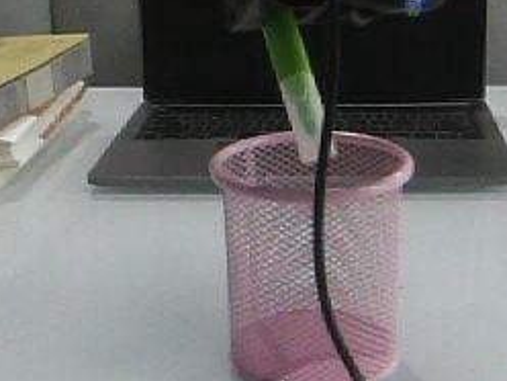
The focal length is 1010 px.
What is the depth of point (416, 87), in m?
0.880
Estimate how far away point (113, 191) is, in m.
0.696
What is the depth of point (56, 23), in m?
1.248
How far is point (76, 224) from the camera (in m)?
0.644
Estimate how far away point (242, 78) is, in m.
0.883
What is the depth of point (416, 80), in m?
0.879
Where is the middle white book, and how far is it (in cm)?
(13, 146), 70.1 cm
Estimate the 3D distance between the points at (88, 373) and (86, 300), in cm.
8.3
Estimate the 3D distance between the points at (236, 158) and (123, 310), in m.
0.120
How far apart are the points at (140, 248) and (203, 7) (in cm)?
33.9
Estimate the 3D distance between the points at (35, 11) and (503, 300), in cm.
90.7
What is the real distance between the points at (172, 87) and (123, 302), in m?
0.390
